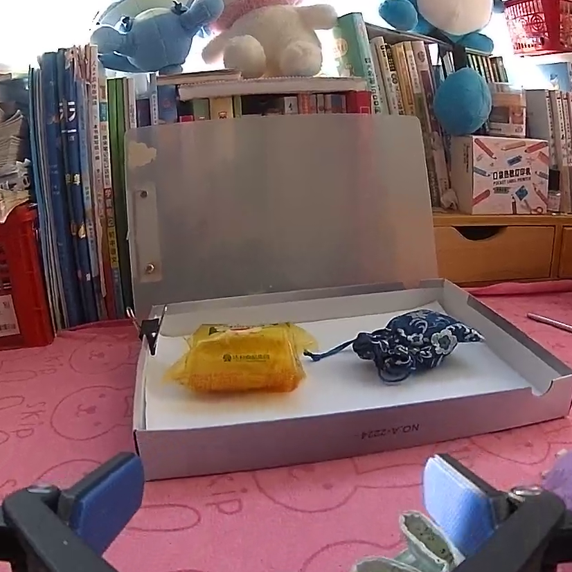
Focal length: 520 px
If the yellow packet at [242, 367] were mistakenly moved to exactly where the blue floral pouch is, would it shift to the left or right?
right
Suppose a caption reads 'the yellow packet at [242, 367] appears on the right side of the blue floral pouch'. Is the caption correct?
no
